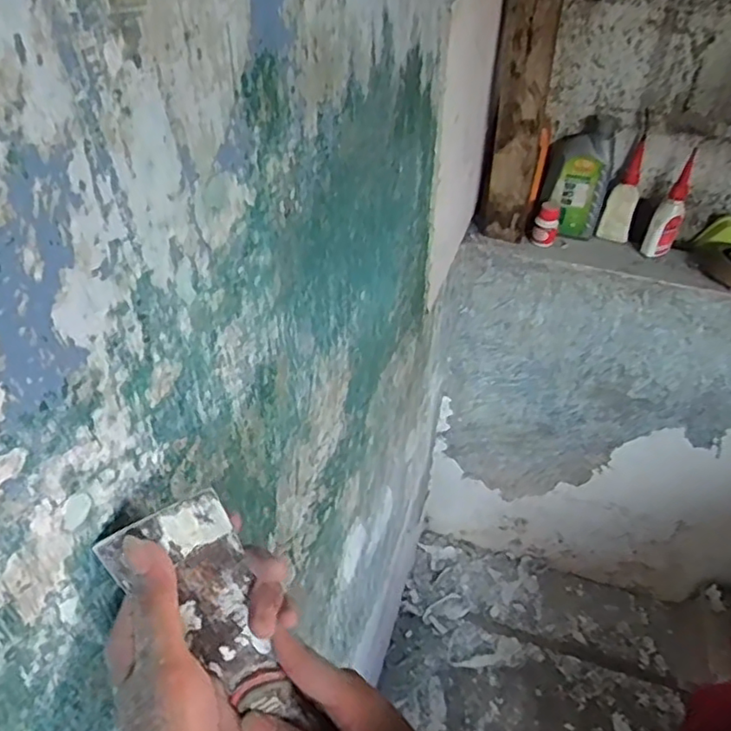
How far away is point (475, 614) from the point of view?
1557mm

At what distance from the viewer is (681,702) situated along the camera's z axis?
143.9 cm

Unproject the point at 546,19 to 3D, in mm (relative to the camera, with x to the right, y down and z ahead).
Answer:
(255, -488, 876)

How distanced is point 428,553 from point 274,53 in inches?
59.14

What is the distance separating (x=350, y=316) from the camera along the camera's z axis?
58.3cm

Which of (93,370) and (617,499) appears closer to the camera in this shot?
(93,370)

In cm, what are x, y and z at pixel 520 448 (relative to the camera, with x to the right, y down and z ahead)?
(35.2, 18.7, 140.8)

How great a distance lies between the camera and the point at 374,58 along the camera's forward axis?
1.621 ft

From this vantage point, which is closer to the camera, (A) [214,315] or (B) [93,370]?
(B) [93,370]

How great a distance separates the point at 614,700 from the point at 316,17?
1590 millimetres

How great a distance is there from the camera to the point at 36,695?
0.270m

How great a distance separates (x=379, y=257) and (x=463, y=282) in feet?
1.854

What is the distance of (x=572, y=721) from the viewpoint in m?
1.412

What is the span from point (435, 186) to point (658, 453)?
2.632 feet

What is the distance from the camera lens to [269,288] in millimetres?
402

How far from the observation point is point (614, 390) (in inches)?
47.83

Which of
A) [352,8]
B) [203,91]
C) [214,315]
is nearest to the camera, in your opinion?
[203,91]

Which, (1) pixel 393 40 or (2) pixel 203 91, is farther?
(1) pixel 393 40

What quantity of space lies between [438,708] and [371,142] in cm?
134.6

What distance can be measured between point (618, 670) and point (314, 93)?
1.545 meters

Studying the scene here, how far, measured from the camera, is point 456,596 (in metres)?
1.587

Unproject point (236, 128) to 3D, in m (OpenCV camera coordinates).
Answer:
(-0.067, -0.123, 0.322)

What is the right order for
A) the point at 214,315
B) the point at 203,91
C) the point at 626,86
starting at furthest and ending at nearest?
the point at 626,86
the point at 214,315
the point at 203,91
